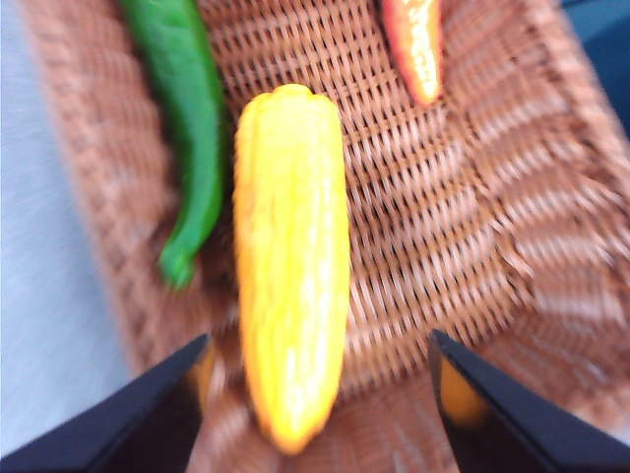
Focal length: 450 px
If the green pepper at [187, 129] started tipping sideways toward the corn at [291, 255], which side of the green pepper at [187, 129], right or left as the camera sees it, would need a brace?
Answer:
Right
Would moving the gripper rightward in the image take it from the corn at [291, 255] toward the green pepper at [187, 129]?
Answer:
No
